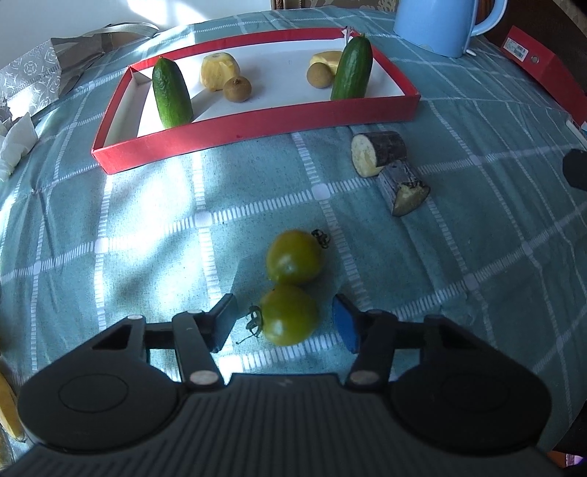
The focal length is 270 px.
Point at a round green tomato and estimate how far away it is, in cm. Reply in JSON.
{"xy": [288, 310], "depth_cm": 13.4}
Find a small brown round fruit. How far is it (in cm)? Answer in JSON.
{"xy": [237, 90], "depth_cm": 23.9}
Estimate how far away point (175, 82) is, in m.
0.206
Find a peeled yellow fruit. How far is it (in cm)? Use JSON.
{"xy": [219, 66], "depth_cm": 24.3}
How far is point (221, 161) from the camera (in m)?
0.224
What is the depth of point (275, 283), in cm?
16.1
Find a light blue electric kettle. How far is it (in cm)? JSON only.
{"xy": [441, 27], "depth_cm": 31.8}
